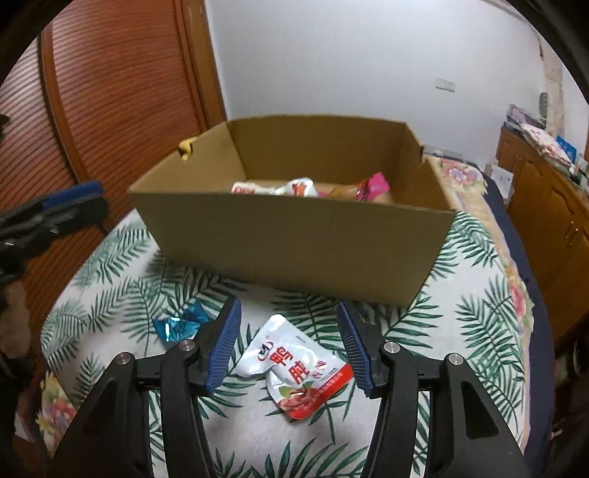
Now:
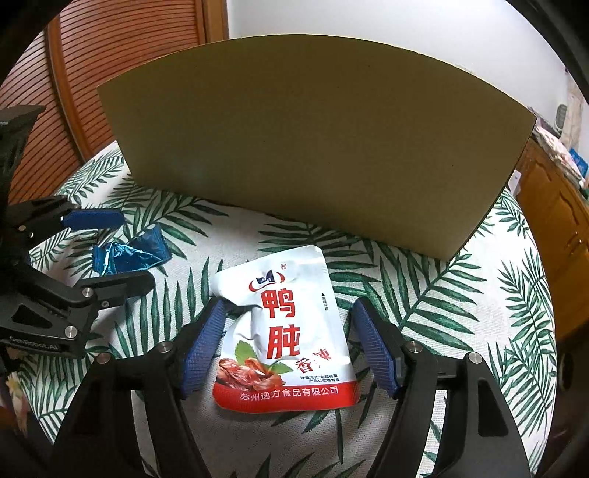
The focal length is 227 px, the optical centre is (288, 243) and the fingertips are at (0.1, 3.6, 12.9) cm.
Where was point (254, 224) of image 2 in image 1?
[267, 296]
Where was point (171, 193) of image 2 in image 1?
[201, 271]
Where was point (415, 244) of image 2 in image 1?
[379, 300]
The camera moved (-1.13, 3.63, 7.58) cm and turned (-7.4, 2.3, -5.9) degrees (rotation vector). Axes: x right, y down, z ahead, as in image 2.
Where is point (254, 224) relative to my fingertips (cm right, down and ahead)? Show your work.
Match in image 1: (267, 296)
Lens distortion: small
Corrected for the turn = (267, 296) rotated by (7.4, -2.3, 5.9) degrees = (255, 263)
Parallax in y = 263 − 224 = 39 px
Pixels from centre = 263 − 243 = 20 px
Depth = (focal length × move down − pixels from centre × move ahead) ÷ parallax = (227 × 3.63 − 20 × 7.58) ÷ 39 = (824.01 − 151.6) ÷ 39 = 672.41 ÷ 39 = 17.2 cm
Right of the camera = (x − centre x) × depth ÷ focal length = (254 − 288) × 17.2 ÷ 227 = -2.6 cm
Down from the camera = (y − centre y) × depth ÷ focal length = (224 − 243) × 17.2 ÷ 227 = -1.4 cm
Offset = (right, down, depth) − fingertips = (-2.6, -1.4, 17.2) − (0.1, 3.6, 12.9) = (-2.7, -5.0, 4.3) cm
If I closed now, would that point be between the fingertips? no
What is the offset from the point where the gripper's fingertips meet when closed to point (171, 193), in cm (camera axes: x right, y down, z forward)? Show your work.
Match in image 1: (201, 271)
Lens distortion: too large to triangulate
Estimated depth ≈ 19.1 cm
Right of the camera ≈ -11.0 cm
Down from the camera ≈ -4.8 cm
Offset = (right, down, depth) − fingertips = (-11.0, -4.8, 19.1) − (0.1, 3.6, 12.9) = (-11.1, -8.4, 6.2) cm
If I closed now, would that point be between the fingertips? no
